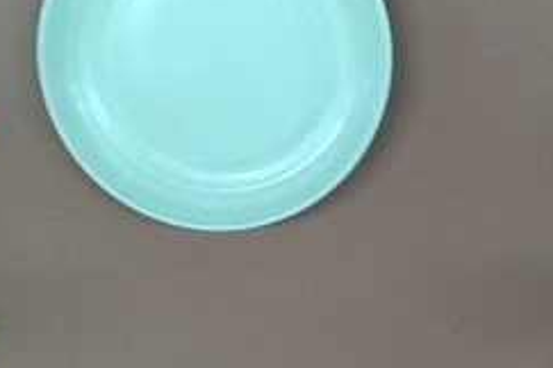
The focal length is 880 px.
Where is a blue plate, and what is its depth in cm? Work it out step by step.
Location: (217, 32)
Edges: (37, 54), (390, 54)
Apparent span = 390 − 37 = 353 px
Physical span ≈ 19.7 cm
Depth = focal length × physical span ÷ apparent span = 880 × 19.7 ÷ 353 = 49.1 cm
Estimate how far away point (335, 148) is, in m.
0.51
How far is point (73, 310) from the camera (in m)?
0.56
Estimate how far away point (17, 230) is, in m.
0.55
